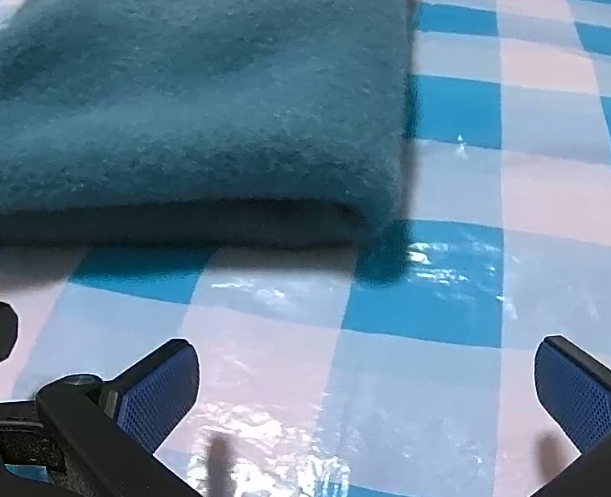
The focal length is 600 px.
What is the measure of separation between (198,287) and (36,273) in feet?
0.24

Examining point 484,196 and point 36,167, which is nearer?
point 36,167

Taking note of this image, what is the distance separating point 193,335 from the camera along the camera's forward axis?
207mm

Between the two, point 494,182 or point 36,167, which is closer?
point 36,167

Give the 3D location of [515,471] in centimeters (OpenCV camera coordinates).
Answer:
(6.0, 6.7, 16.1)

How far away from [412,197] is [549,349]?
128mm

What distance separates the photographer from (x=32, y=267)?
0.24 m

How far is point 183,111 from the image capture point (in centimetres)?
22.2

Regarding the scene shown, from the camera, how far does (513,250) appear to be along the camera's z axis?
0.22 meters

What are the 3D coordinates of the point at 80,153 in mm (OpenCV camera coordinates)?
(-84, -34, 212)

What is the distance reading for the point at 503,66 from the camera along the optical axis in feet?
1.03

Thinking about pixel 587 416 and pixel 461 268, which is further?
pixel 461 268

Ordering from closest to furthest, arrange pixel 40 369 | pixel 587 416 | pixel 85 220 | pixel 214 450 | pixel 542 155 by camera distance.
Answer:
pixel 587 416, pixel 214 450, pixel 40 369, pixel 85 220, pixel 542 155

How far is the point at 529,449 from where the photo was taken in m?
0.17

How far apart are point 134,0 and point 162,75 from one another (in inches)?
1.94

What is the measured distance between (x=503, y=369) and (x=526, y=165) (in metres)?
0.11

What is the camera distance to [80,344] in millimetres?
208

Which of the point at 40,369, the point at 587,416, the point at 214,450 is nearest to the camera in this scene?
the point at 587,416

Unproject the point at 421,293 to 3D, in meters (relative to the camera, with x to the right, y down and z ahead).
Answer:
(0.041, 0.016, 0.213)

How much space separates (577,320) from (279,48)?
16.0 cm

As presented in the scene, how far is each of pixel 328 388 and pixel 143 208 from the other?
9.6 cm

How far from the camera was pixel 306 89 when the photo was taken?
0.22 meters

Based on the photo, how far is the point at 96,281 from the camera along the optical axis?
0.750 feet
